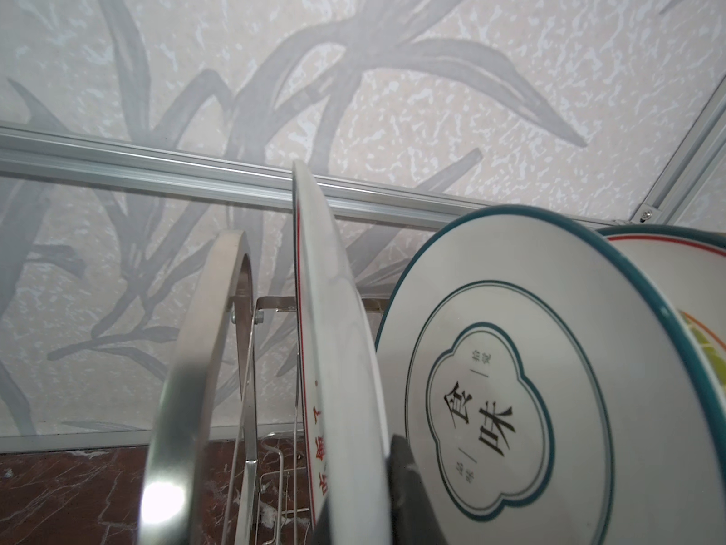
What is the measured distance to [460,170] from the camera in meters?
0.35

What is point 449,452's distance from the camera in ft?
0.56

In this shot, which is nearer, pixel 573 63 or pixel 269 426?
pixel 573 63

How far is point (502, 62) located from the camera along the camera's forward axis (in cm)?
30.3

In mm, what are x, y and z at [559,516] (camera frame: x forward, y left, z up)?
(113, -75, -87)

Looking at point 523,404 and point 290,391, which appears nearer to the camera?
point 523,404

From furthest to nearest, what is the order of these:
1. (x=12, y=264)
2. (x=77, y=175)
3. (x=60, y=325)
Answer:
1. (x=60, y=325)
2. (x=12, y=264)
3. (x=77, y=175)

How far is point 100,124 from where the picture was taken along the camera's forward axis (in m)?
0.28

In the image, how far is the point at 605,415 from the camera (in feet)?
0.34

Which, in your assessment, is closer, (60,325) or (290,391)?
(60,325)

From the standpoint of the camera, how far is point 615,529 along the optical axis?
9.4cm

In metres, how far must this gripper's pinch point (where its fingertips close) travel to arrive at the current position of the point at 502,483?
0.09

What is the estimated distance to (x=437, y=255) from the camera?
0.20 m

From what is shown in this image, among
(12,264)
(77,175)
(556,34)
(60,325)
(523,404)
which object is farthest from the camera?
(60,325)

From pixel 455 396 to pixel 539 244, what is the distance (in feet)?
0.31

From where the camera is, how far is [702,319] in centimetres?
15.3

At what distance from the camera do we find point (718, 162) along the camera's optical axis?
1.161 feet

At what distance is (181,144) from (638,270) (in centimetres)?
34.9

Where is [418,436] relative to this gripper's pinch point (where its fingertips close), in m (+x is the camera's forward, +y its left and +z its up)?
(0.107, -0.035, -0.050)

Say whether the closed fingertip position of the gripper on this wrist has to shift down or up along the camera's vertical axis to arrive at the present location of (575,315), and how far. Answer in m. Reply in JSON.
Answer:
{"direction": "up", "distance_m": 0.036}

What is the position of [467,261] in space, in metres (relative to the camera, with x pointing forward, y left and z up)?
(0.177, -0.061, 0.006)

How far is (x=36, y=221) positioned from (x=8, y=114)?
0.09 m

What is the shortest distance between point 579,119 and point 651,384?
36.1cm

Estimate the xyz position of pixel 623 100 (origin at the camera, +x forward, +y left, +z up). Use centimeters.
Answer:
(33.7, -29.3, 18.2)

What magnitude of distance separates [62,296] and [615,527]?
501 mm

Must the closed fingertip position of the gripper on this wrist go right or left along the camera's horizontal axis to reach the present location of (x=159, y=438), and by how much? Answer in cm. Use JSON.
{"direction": "left", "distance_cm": 5.5}

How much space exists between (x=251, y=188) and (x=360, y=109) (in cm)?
13.0
